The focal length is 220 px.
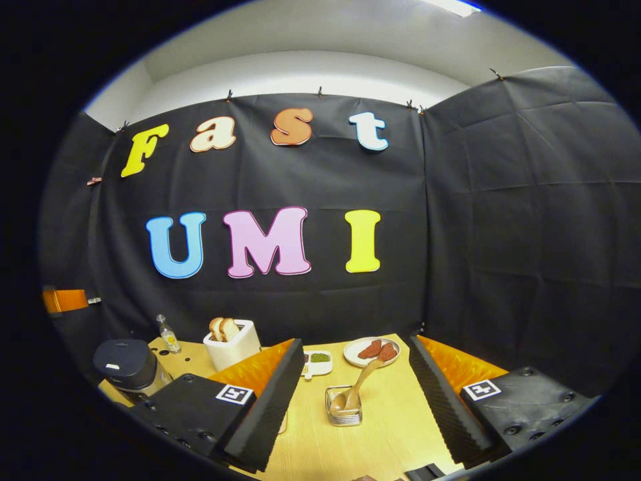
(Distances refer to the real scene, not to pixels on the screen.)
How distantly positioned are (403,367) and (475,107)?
4.484 ft

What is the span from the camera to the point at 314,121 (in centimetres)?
94.8

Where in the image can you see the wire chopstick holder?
(344, 407)

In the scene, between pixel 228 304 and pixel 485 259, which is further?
pixel 228 304

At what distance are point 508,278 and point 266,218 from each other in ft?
3.388

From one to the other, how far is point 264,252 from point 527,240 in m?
1.060

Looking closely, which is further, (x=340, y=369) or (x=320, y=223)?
(x=320, y=223)

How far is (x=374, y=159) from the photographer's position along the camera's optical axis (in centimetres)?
98.8

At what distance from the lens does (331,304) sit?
2.956 ft

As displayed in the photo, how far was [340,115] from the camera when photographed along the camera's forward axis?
977 mm

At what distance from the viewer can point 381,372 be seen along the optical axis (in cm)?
52.2

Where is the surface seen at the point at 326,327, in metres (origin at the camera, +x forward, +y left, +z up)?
(0.889, -0.015, -0.438)

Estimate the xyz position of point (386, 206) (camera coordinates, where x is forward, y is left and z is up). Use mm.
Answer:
(976, -310, 185)

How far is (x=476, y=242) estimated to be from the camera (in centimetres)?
74.4

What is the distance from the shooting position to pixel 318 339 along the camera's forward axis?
88.1cm

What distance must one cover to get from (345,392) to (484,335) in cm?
70.8

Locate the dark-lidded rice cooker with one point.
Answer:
(125, 364)

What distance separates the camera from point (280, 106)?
908mm

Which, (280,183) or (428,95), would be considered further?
(428,95)
